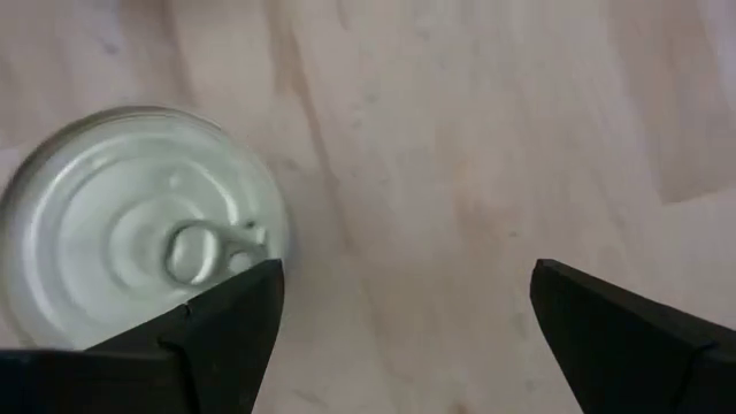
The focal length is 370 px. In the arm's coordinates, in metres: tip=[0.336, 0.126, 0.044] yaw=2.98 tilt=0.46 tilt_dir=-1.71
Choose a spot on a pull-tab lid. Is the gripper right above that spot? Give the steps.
Pull-tab lid: at (142, 170)
Spot straight below the gripper: (397, 264)
Offset right in the picture ≈ -0.100 m
Offset up in the picture ≈ 0.037 m
Picture right, in the arm's axes = (cos(yaw), sin(yaw)) = (cos(2.98), sin(2.98)) = (-0.987, 0.161)
Picture up, in the arm's axes = (-sin(yaw), cos(yaw)) = (-0.161, -0.987)
Move = offset right * picture right + offset up * picture up = -0.100 * (-0.987, 0.161) + 0.037 * (-0.161, -0.987) = (0.093, -0.053) m
Goal = tip + move = (0.336, 0.126) + (0.093, -0.053) = (0.429, 0.073) m
Distance to move = sqrt(0.093^2 + (-0.053)^2) = 0.107 m
Lined up (within 0.02 m)? 0.107 >= 0.02, so no
